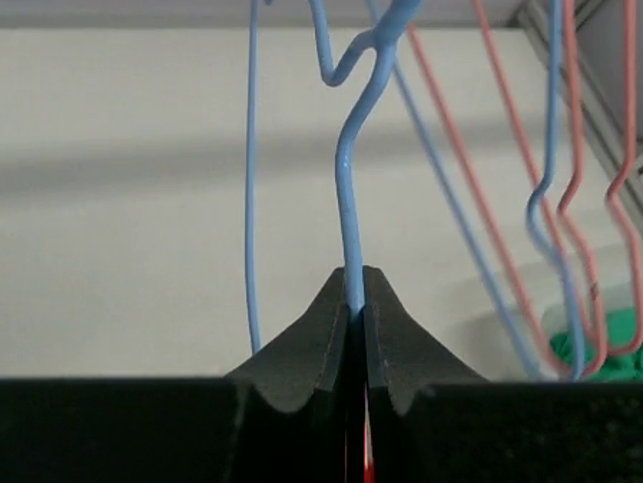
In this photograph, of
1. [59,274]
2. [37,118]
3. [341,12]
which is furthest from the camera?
[341,12]

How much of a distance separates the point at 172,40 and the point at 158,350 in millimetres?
343

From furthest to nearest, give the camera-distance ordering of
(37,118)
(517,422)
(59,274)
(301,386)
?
1. (37,118)
2. (59,274)
3. (301,386)
4. (517,422)

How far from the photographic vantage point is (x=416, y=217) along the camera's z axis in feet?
2.020

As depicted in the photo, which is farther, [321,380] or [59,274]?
[59,274]

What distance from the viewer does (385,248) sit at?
0.587m

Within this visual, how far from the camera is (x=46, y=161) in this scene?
1.715 feet

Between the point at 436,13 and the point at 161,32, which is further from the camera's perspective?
the point at 436,13

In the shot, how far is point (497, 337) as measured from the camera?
22.83 inches

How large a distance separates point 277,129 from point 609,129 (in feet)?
1.499

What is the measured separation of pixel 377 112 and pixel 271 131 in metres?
0.137

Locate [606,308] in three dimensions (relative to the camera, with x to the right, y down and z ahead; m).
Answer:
(0.287, 0.068, 0.547)

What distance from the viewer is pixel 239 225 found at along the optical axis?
0.550 m

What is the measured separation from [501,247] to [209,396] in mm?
615

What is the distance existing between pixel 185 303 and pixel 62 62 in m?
0.280

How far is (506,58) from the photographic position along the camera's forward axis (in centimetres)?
78.3

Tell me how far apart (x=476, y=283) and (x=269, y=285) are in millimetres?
226

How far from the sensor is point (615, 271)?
2.197 feet

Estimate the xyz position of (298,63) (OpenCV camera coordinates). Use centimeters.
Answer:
(-2.7, -21.0, 65.9)

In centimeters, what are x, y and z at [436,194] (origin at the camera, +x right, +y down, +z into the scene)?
(13.2, -5.4, 63.7)

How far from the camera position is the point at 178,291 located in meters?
0.507

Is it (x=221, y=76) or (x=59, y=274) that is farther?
(x=221, y=76)

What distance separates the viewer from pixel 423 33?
2.461ft
